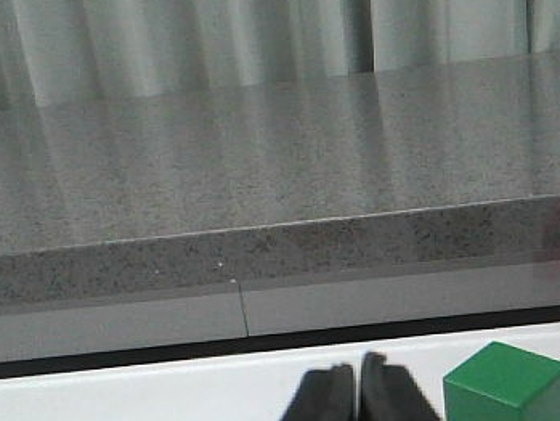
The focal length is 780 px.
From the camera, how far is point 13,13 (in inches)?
45.36

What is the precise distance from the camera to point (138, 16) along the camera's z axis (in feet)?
3.702

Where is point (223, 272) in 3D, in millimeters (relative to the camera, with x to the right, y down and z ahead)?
(-39, 43, 552)

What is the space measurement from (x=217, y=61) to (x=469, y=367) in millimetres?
842

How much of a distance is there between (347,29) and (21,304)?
0.696 meters

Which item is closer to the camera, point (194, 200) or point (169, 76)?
point (194, 200)

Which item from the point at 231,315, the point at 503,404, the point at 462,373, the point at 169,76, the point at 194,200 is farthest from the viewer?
the point at 169,76

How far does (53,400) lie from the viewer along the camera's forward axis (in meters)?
0.556

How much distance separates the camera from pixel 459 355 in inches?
20.64

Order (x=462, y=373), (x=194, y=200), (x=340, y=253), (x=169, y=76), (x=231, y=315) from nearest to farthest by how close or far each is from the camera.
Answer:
(x=462, y=373)
(x=340, y=253)
(x=231, y=315)
(x=194, y=200)
(x=169, y=76)

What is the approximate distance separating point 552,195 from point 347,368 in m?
0.427

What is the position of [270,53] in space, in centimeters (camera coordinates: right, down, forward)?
(-1.3, -22.6, 115.5)

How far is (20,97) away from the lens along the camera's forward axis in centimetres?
122.6

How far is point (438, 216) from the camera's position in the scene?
523 millimetres

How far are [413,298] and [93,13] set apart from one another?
78.2 centimetres

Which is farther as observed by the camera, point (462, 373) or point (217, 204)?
point (217, 204)

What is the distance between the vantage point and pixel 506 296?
55.2 centimetres

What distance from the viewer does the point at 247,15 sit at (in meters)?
1.126

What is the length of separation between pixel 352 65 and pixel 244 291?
0.648m

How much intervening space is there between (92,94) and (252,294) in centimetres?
72.5

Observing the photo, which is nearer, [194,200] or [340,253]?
[340,253]

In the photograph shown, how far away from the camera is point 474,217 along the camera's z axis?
0.521 m

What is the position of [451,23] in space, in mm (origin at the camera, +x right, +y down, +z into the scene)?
(245, -267, 1117)
